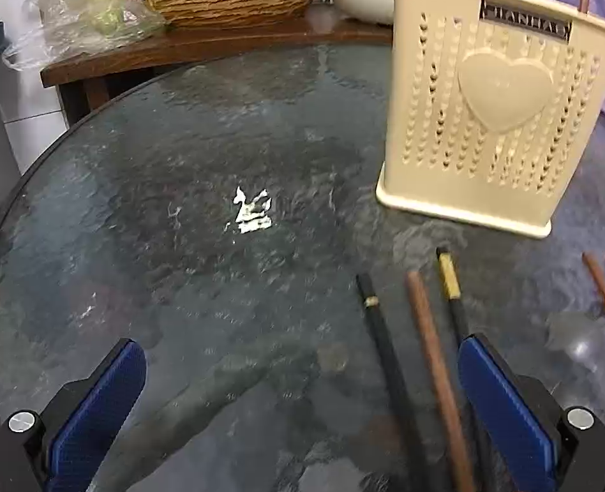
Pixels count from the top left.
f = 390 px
Query: Locate a cream perforated utensil holder with one point. If it isn't there, say "NOT_FOUND".
Result: [486, 117]
